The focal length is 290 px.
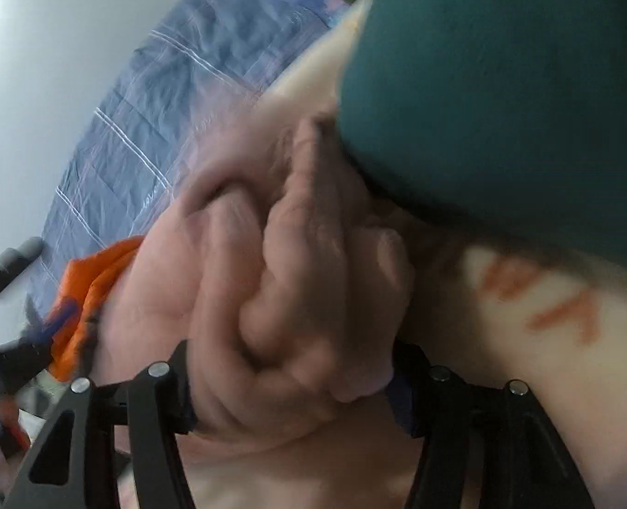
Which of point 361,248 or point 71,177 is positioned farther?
point 71,177

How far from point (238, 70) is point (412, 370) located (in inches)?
28.99

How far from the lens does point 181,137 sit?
0.626m

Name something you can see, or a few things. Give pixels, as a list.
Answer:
- dark green garment (507, 104)

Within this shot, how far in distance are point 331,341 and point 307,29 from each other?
738 millimetres

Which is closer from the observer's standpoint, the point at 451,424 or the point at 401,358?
the point at 451,424

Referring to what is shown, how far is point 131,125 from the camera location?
2.039 ft

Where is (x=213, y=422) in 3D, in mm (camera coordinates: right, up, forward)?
(-33, -58, 81)

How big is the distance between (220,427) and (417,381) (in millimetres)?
68

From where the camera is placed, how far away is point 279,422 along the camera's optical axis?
8.5cm

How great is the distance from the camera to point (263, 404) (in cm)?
8.0

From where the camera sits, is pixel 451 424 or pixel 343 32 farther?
pixel 343 32

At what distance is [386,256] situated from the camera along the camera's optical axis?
0.285ft

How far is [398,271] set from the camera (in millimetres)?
85

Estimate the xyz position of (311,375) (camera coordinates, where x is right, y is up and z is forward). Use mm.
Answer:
(0, -36, 79)

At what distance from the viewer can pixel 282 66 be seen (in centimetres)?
56.8

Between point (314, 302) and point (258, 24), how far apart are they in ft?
2.570

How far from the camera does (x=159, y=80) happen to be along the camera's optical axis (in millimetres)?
592
